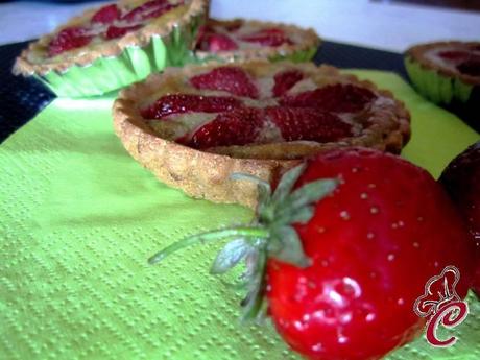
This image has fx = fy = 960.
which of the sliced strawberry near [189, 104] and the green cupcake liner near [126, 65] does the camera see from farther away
Probably the green cupcake liner.
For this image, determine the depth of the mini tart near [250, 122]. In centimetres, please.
I'd say 30.3 cm.
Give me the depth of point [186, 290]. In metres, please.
It's roughly 0.261 m from the lens.
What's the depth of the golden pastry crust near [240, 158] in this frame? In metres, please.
0.288 m, roughly.
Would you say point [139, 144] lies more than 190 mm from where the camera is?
Yep.
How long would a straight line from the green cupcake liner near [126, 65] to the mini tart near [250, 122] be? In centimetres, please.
They're about 9.6 cm apart.
